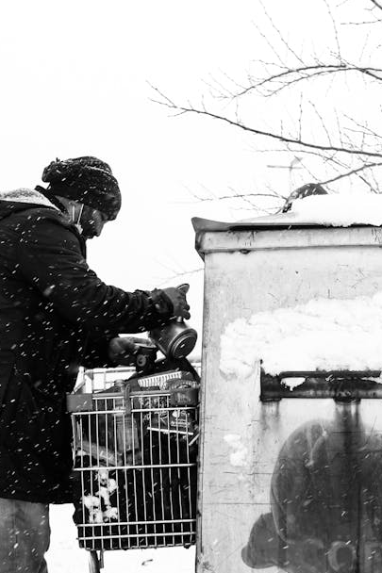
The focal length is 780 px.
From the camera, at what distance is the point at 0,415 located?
2775mm

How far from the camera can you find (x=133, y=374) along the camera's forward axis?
2956 millimetres

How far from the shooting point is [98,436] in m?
2.81

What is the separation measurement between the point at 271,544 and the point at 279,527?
63mm

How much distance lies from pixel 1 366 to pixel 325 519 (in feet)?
4.12

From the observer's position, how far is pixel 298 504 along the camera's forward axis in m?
2.55

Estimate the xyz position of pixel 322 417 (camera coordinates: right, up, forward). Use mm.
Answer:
(436, -438, 2566)

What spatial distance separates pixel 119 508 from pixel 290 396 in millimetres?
757

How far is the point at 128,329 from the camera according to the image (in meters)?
2.89

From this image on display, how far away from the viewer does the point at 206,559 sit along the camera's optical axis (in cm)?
259

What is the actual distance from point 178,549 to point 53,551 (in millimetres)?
1002

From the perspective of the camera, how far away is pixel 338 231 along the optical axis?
8.63ft

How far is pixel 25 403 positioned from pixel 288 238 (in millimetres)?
1101

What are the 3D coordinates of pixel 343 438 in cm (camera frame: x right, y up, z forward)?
(51, -50, 255)

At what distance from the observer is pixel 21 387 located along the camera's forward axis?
111 inches

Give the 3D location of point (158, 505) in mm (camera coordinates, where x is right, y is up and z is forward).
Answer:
(-117, -797, 2819)

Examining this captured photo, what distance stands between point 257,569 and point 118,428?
27.4 inches

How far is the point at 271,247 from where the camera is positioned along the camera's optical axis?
266 cm
